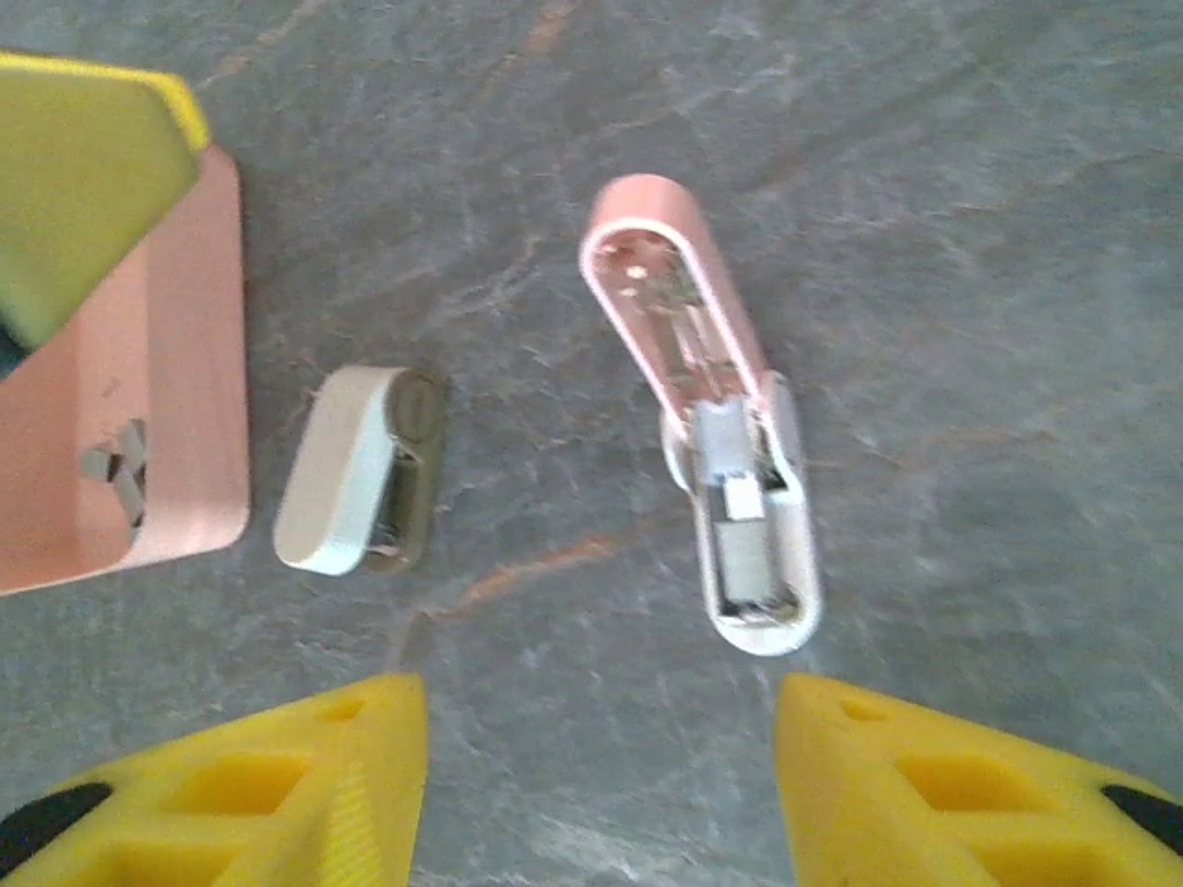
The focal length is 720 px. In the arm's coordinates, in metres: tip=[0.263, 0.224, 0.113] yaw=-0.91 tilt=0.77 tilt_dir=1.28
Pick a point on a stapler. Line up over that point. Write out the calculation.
Stapler: pixel (651, 263)
Going straight down, the gripper lands at: (785, 636)
Gap right in the image: about -0.009 m
Gap up in the image: about 0.076 m
Image right, in the arm's axes = (cos(yaw), sin(yaw)) = (cos(-0.91), sin(-0.91)) = (0.614, -0.790)
Image up, in the arm's axes = (-sin(yaw), cos(yaw)) = (0.790, 0.614)
Move = gap right * image right + gap up * image up = -0.009 * (0.614, -0.790) + 0.076 * (0.790, 0.614) = (0.055, 0.054) m
New position = tip + move = (0.263, 0.224) + (0.055, 0.054) = (0.318, 0.278) m
Distance to move = sqrt(0.055^2 + 0.054^2) = 0.077 m
Lined up already (within 0.02 m)? 0.077 >= 0.02, so no
